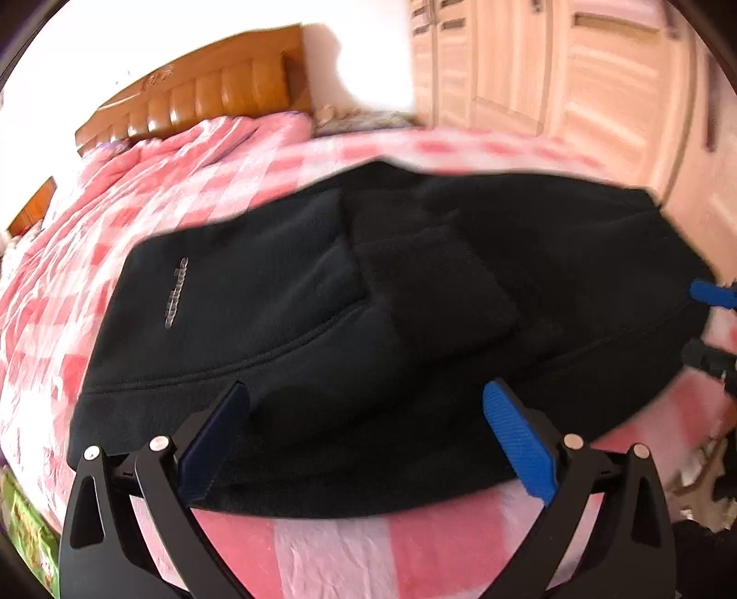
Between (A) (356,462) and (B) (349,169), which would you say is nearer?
(A) (356,462)

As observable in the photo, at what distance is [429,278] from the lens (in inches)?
5.59

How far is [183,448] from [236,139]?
1.21 metres

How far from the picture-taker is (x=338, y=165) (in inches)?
14.08

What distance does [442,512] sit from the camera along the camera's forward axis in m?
0.11

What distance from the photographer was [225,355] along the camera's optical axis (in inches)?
5.69

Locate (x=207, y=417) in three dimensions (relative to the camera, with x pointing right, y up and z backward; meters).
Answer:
(-0.054, -0.038, -0.080)

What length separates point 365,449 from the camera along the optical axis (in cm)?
11.7

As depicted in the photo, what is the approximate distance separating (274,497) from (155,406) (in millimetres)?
88

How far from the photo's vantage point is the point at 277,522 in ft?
0.37

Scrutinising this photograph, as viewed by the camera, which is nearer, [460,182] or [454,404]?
[454,404]

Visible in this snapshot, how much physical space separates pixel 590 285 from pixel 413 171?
0.21m

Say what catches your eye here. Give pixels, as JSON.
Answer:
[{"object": "pink checked bedspread", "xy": [346, 553]}]

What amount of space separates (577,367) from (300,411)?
156mm

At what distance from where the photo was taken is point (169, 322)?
0.539 ft

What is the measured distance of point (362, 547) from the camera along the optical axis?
10.4 centimetres

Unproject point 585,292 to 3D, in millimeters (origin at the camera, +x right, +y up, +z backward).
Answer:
(171, 9, -175)

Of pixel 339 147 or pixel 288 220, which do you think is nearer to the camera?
pixel 288 220
